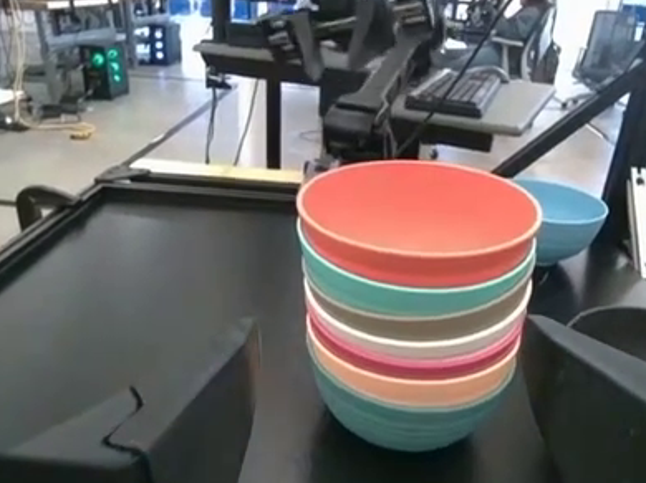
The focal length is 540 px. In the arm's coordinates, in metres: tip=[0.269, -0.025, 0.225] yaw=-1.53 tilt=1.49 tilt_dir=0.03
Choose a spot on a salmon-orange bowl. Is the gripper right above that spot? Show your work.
Salmon-orange bowl: pixel (457, 392)
Going straight down, the gripper lands: below the picture
Offset right in the picture ≈ 0.069 m
Offset up in the picture ≈ 0.169 m
Picture right, in the arm's axes = (cos(yaw), sin(yaw)) = (cos(-1.53), sin(-1.53)) = (0.041, -0.999)
Picture up, in the arm's axes = (-sin(yaw), cos(yaw)) = (0.999, 0.041)
Move = offset right · picture right + offset up · picture up = 0.069 · (0.041, -0.999) + 0.169 · (0.999, 0.041) = (0.172, -0.062) m
Goal = tip + move = (0.269, -0.025) + (0.172, -0.062) = (0.441, -0.087) m
Length of the move = √(0.172² + (-0.062)²) = 0.183 m
Lined up (within 0.02 m)? 0.183 ≥ 0.02, so no
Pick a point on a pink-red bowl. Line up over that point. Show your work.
Pink-red bowl: pixel (383, 364)
Going straight down, the gripper lands: below the picture
Offset right in the picture ≈ 0.021 m
Offset up in the picture ≈ 0.169 m
Picture right, in the arm's axes = (cos(yaw), sin(yaw)) = (cos(-1.53), sin(-1.53)) = (0.041, -0.999)
Picture up, in the arm's axes = (-sin(yaw), cos(yaw)) = (0.999, 0.041)
Move = offset right · picture right + offset up · picture up = 0.021 · (0.041, -0.999) + 0.169 · (0.999, 0.041) = (0.170, -0.014) m
Goal = tip + move = (0.269, -0.025) + (0.170, -0.014) = (0.439, -0.039) m
Length of the move = √(0.170² + (-0.014)²) = 0.171 m
Lined up before the move (within 0.02 m)? 0.171 ≥ 0.02, so no
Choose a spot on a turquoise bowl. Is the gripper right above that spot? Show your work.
Turquoise bowl: pixel (365, 295)
Going straight down, the gripper lands: below the picture
Offset right in the picture ≈ 0.007 m
Offset up in the picture ≈ 0.168 m
Picture right, in the arm's axes = (cos(yaw), sin(yaw)) = (cos(-1.53), sin(-1.53)) = (0.041, -0.999)
Picture up, in the arm's axes = (-sin(yaw), cos(yaw)) = (0.999, 0.041)
Move = offset right · picture right + offset up · picture up = 0.007 · (0.041, -0.999) + 0.168 · (0.999, 0.041) = (0.168, 0.000) m
Goal = tip + move = (0.269, -0.025) + (0.168, 0.000) = (0.437, -0.025) m
Length of the move = √(0.168² + 0.000²) = 0.168 m
Lined up (within 0.02 m)? 0.168 ≥ 0.02, so no
